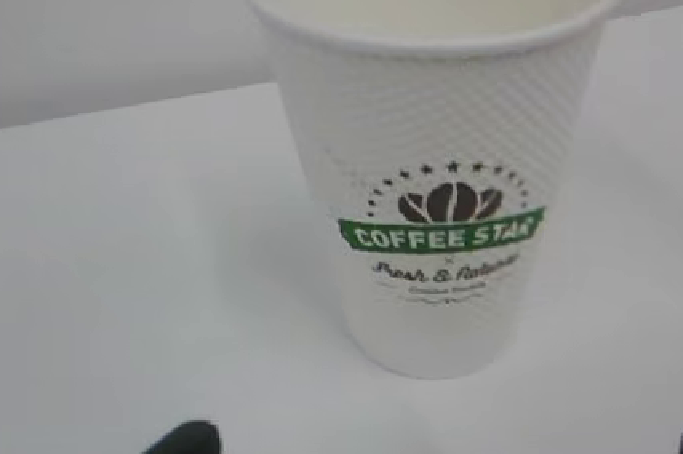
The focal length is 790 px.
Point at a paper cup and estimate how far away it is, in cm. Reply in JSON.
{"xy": [434, 40], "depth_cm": 16.6}
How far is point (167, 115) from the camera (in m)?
0.383
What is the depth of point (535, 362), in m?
0.263
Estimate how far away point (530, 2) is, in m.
0.222
